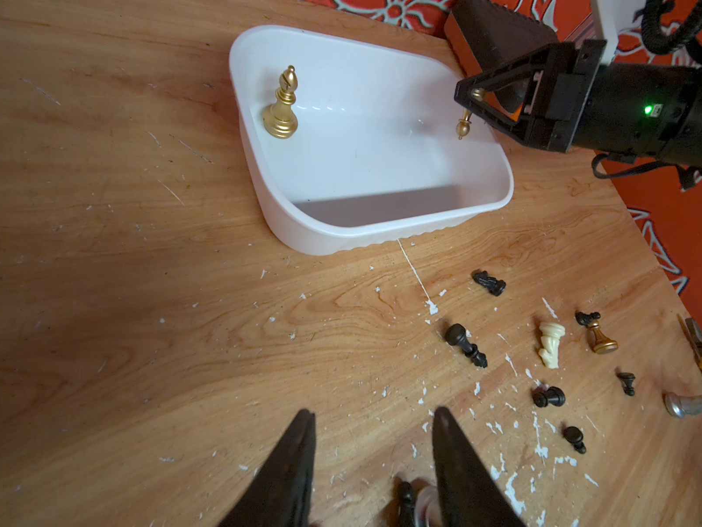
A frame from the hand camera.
closer to camera (point column 149, row 205 vs the gold bishop at pixel column 282, row 104): point column 149, row 205
point column 481, row 414 camera range (m): 0.25
depth to point column 422, row 261 (m): 0.28
point column 149, row 205 to the gold bishop at pixel column 282, row 104 straight line (m): 0.12
farther from lens, point column 478, row 437 or point column 560, row 286: point column 560, row 286
point column 243, row 372 → point column 478, row 437 length (m): 0.19
point column 243, row 372 depth (from camera) (m): 0.19
